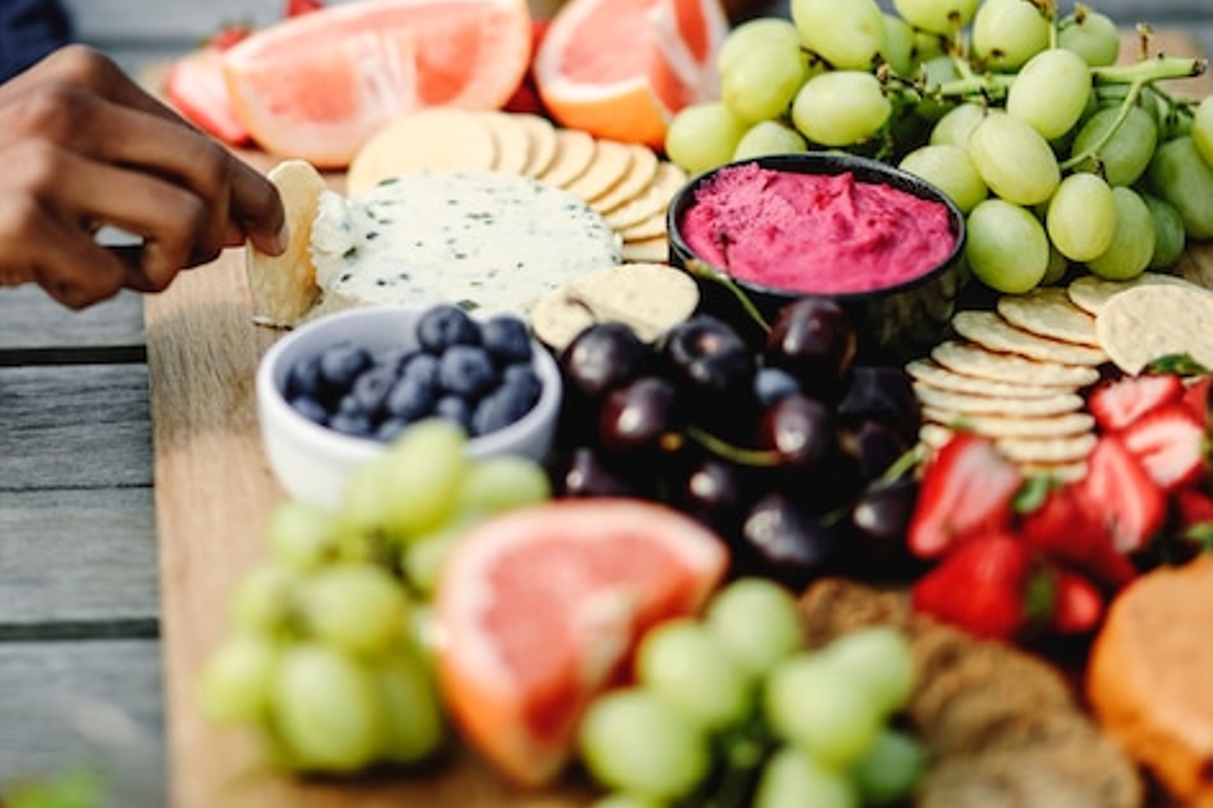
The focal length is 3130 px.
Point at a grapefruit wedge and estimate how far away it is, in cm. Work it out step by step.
Position in the image: (375, 67)
Opposite edges: (232, 106), (532, 24)
Size in pixels = sqrt((532 - 232)**2 + (106 - 24)**2) = 311 px
True size ~ 11.2 cm
Distance from the camera = focal length * true size / size in pixels = 3130 * 11.2 / 311 = 112.7 cm
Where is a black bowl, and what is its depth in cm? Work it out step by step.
Position in the image: (868, 309)
Opposite edges: (668, 219), (960, 293)
Size in pixels = sqrt((960 - 668)**2 + (293 - 219)**2) = 301 px
True size ~ 9.2 cm
Distance from the camera = focal length * true size / size in pixels = 3130 * 9.2 / 301 = 95.7 cm
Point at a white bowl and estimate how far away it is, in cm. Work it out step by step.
Position in the image: (342, 452)
Opposite edges: (260, 411), (560, 398)
Size in pixels = sqrt((560 - 260)**2 + (411 - 398)**2) = 300 px
True size ~ 8.7 cm
Distance from the camera = focal length * true size / size in pixels = 3130 * 8.7 / 300 = 90.8 cm
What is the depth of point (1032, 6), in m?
1.031
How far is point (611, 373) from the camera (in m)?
0.900
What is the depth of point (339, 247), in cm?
99.8
